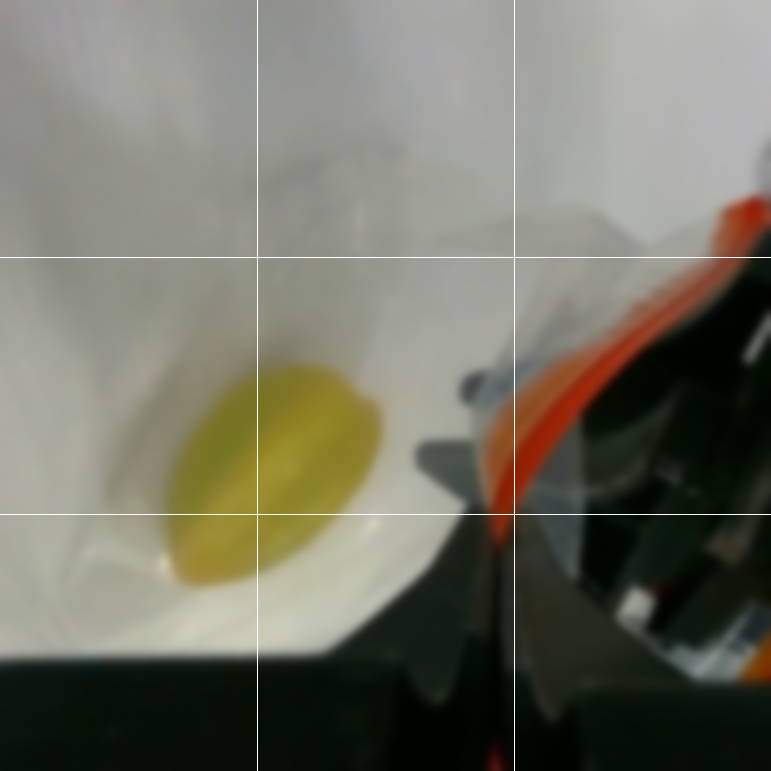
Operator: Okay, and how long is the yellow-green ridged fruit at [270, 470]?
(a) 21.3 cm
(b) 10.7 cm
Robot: (b) 10.7 cm
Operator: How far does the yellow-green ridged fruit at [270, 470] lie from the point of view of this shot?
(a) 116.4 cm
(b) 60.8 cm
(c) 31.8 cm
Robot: (c) 31.8 cm
